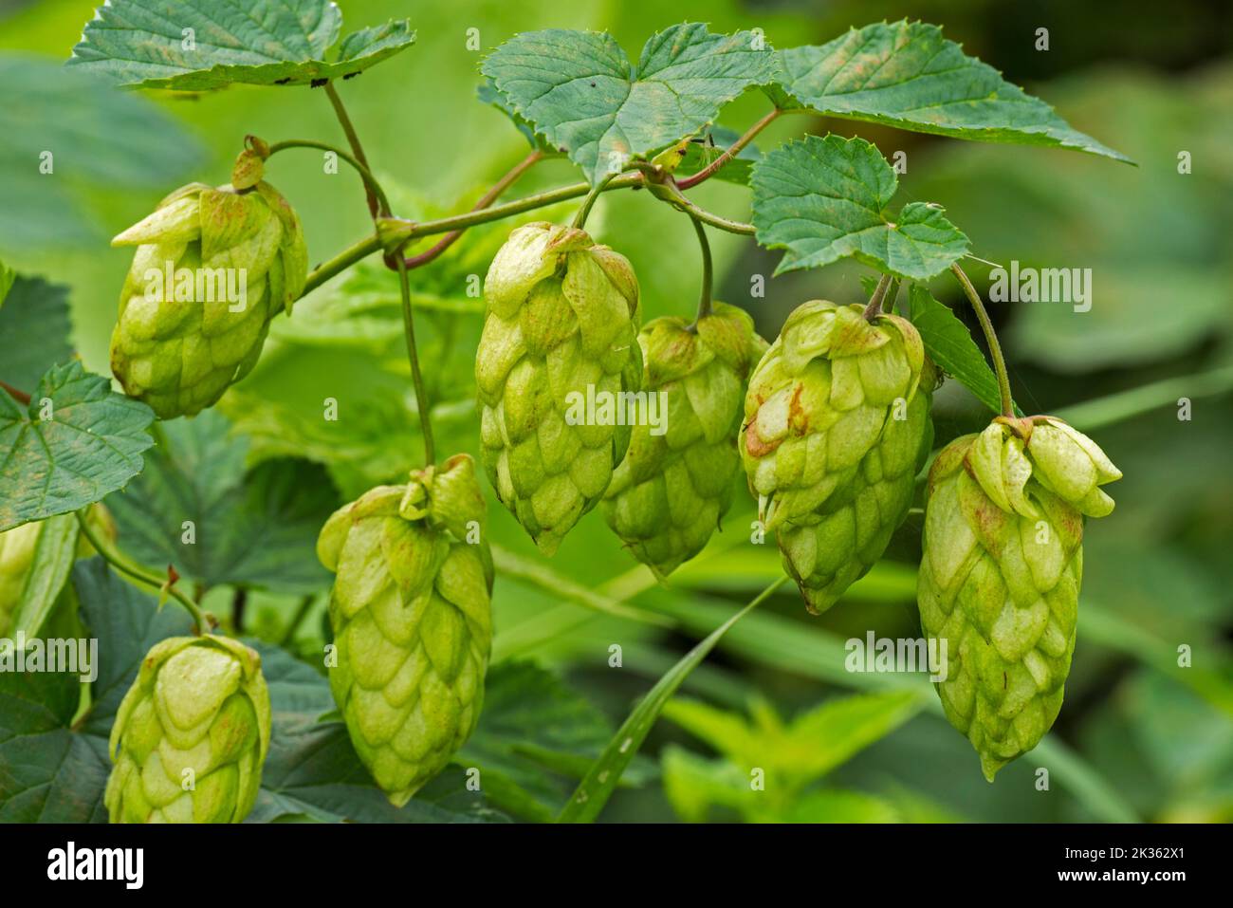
How far is the climbing vine stem @ 414,361 from the blade of grass @ 642,724 in millimeters?
Answer:
Roughly 52 millimetres.
Report the depth value at the hop cone @ 1009,575. (in millimeters)
Answer:
Roughly 214 millimetres.
Range to the climbing vine stem @ 414,361 in millimeters?
Answer:
Roughly 236 millimetres.
